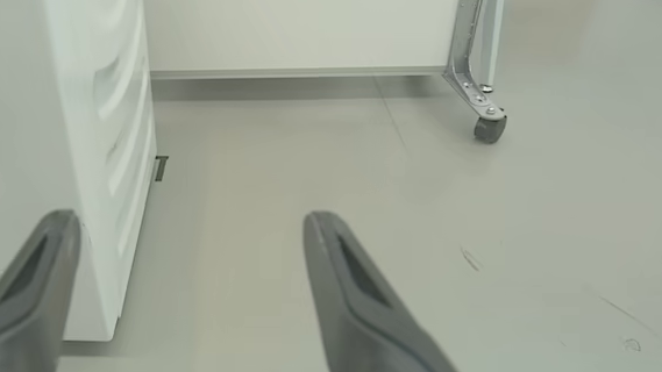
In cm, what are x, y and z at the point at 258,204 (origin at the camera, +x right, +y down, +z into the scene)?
(-11.4, 2.6, 90.1)

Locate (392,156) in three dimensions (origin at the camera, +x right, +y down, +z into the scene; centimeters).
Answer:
(9.8, -5.2, 105.3)

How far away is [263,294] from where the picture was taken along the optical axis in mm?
733

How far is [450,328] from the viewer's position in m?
0.726

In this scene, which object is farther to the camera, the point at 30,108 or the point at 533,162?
the point at 533,162

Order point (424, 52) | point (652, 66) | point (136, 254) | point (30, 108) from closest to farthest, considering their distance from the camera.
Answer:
point (30, 108) → point (136, 254) → point (424, 52) → point (652, 66)

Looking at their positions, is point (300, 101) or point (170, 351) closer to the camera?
point (170, 351)

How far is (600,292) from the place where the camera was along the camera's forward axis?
0.809 m

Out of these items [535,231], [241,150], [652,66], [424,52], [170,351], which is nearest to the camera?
[170,351]

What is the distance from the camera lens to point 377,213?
0.911 m

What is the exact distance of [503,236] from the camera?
2.920ft

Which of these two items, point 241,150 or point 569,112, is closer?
point 241,150

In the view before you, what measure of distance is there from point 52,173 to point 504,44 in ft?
4.231

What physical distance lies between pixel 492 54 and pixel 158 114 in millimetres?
650

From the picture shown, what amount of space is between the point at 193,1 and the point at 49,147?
65.6cm

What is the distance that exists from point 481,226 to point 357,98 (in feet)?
1.449

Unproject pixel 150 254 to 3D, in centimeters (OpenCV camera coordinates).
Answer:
(-25.1, 9.4, 77.0)

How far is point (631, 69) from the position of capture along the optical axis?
57.03 inches

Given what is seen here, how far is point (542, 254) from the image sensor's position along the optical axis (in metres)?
0.862

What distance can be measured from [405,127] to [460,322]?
49.3 cm

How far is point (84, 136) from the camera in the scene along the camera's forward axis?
1.607 ft

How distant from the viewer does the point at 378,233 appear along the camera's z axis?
86.8 cm

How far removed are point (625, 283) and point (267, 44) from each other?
68.1 cm
